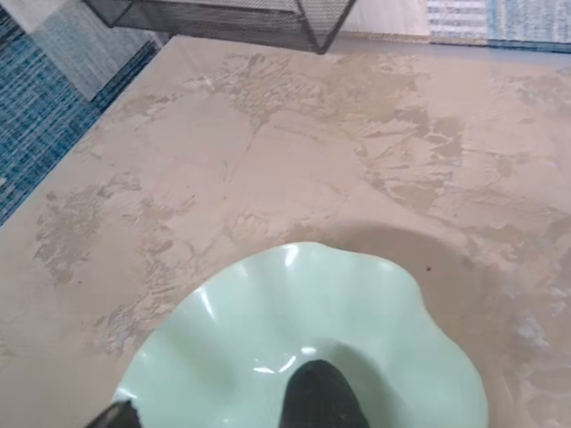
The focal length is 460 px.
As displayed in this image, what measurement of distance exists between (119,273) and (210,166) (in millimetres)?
129

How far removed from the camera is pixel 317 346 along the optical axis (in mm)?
332

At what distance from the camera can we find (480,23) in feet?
1.472

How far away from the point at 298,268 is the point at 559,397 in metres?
0.180

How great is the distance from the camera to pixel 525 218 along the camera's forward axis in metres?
0.326

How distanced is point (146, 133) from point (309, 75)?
8.21 inches

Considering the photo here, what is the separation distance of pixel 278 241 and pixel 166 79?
0.336 meters

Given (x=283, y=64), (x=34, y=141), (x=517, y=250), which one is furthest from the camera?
(x=34, y=141)

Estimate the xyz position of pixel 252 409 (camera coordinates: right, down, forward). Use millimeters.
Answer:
(-19, 124, 336)

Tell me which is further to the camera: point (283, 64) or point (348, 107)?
point (283, 64)

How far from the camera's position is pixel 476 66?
1.405 ft

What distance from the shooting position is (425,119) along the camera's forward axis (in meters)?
0.421

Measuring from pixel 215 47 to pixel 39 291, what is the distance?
0.346 metres

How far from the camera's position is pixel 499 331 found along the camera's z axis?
0.967 feet

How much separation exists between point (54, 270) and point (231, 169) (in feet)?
0.649

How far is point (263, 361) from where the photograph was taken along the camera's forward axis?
34.3cm

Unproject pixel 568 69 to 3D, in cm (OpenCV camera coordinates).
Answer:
(26.3, -12.6, 37.9)

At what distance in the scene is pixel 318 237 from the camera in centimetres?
40.0

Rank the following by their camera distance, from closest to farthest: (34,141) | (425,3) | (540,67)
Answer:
(540,67), (425,3), (34,141)

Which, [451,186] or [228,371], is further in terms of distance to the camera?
[451,186]

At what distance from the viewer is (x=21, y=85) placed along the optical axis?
64.2 centimetres

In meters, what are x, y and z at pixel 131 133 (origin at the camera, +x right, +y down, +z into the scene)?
(-0.183, -0.096, 0.602)

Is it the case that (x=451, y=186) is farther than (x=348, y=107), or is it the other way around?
(x=348, y=107)
